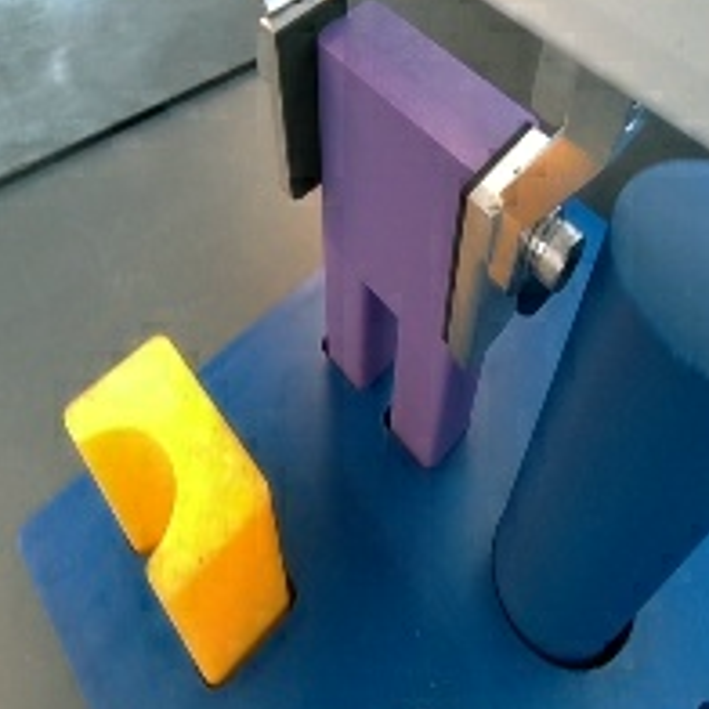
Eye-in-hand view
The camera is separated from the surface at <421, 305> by 14.8 cm.
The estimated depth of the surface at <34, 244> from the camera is 30.3 cm.
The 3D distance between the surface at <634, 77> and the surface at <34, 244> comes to 31.2 cm.
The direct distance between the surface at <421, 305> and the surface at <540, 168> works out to 5.0 cm.
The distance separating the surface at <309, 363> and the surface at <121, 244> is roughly 15.3 cm.
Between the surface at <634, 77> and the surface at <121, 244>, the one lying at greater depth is the surface at <121, 244>.
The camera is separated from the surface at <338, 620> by 16.3 cm.
